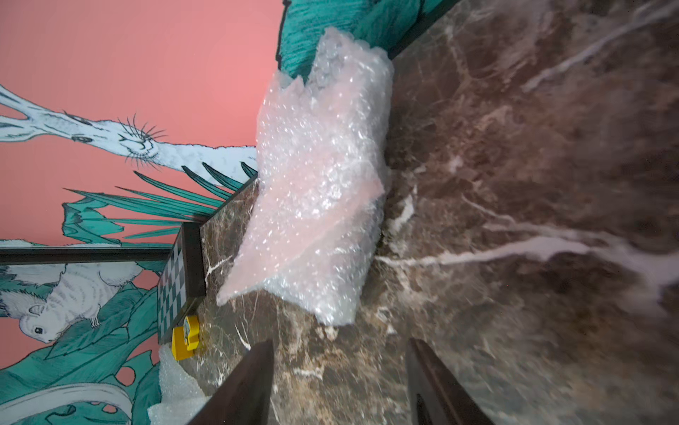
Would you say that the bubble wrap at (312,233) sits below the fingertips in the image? No.
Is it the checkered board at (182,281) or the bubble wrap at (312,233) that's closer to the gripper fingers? The bubble wrap — that one's closer.
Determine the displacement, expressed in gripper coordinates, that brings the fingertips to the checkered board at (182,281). Move the gripper 27.8 cm left, 19.7 cm down and 27.1 cm forward.
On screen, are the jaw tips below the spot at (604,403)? No.
